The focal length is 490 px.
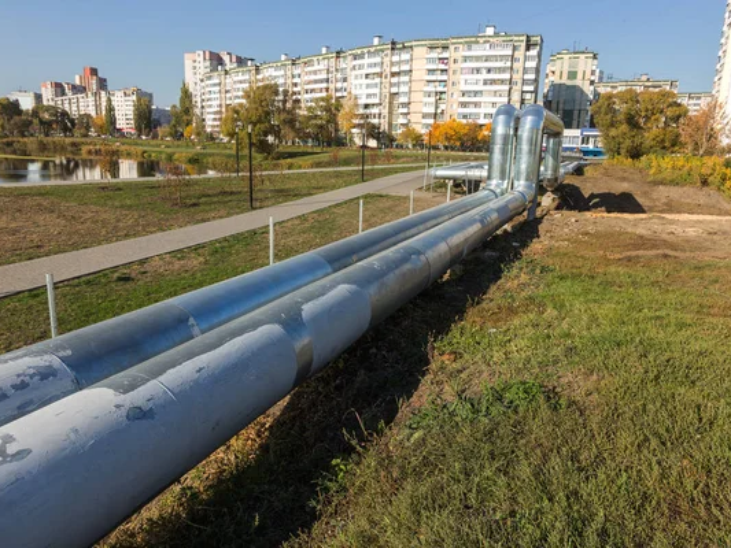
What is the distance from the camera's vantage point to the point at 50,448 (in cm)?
215

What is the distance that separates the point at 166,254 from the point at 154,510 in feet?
27.4

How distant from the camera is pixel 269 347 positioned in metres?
3.38

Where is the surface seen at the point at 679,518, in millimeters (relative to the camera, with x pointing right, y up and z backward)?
(1697, -1323, -2657)

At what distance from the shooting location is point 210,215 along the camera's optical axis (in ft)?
55.1

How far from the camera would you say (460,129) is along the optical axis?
2922 inches

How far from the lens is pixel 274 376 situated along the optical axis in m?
3.33

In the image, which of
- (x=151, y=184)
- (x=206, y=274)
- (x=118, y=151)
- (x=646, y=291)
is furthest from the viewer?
(x=118, y=151)

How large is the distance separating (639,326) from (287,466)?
410 centimetres

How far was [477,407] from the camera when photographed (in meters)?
3.97

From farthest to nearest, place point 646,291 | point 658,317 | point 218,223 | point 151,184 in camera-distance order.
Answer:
point 151,184, point 218,223, point 646,291, point 658,317

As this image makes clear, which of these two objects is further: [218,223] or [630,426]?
[218,223]

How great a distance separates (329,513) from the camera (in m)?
3.17

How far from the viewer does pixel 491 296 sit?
24.1 ft

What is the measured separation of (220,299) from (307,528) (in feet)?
7.39

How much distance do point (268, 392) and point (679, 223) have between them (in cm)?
1481

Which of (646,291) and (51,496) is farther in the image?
(646,291)

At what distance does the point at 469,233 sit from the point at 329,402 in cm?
453

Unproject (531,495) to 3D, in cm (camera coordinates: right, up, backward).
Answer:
(97, -129, -286)

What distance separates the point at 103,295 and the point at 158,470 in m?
6.67

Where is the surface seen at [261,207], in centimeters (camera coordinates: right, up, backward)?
(-400, 255, -1871)

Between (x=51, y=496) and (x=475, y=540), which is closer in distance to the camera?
(x=51, y=496)

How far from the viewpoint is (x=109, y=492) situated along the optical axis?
7.47ft
